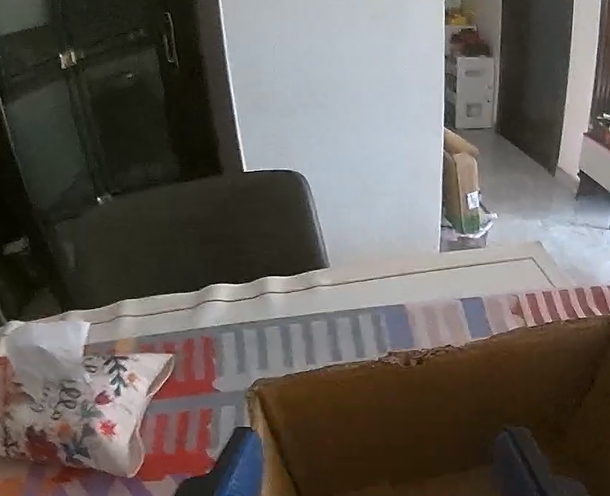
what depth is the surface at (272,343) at Roughly 46.7 centimeters.
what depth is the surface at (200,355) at Roughly 46.7 centimeters.
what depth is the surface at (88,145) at Roughly 134.3 centimeters.
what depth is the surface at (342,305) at Roughly 51.7 centimeters.
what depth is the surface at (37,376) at Roughly 38.1 centimeters.
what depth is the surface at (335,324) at Roughly 47.3 centimeters.
